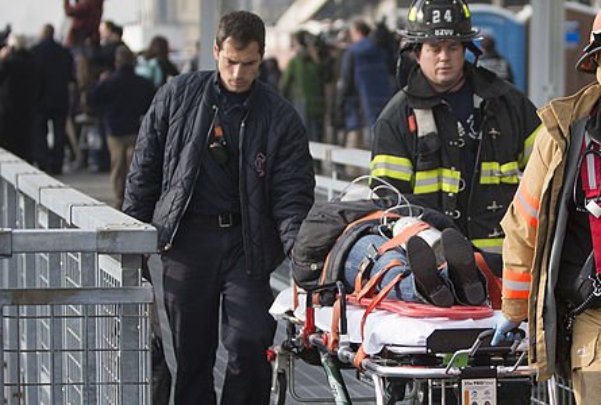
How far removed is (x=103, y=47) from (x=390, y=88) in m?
4.13

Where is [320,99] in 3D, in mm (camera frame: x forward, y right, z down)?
(25719, 265, -1337)

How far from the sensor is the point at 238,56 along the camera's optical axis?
27.2 ft

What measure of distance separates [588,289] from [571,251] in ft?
0.48

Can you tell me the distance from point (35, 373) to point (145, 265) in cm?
178

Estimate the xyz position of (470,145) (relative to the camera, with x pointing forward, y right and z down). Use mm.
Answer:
(8163, 703, -238)

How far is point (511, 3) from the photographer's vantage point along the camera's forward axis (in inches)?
2743

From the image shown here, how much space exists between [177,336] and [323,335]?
1.16 m

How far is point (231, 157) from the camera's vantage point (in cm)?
839

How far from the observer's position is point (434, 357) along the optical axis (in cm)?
690

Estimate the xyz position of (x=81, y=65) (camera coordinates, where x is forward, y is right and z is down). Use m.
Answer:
(26.93, -2.93, -1.84)

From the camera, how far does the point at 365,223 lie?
24.9ft

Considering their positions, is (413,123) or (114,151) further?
(114,151)

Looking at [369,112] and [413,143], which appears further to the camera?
[369,112]

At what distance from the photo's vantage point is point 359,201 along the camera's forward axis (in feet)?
25.9

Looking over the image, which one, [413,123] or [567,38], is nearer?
[413,123]

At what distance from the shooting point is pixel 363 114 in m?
24.1

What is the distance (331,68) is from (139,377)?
77.3 ft

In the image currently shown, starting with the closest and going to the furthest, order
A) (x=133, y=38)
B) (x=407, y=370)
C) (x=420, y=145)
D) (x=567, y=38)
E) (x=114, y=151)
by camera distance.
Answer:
(x=407, y=370) → (x=420, y=145) → (x=114, y=151) → (x=567, y=38) → (x=133, y=38)

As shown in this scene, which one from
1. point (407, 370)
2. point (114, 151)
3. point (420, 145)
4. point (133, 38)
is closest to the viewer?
point (407, 370)

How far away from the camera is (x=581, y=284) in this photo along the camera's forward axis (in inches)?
239

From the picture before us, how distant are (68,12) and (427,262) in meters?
21.8

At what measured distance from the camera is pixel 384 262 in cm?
728
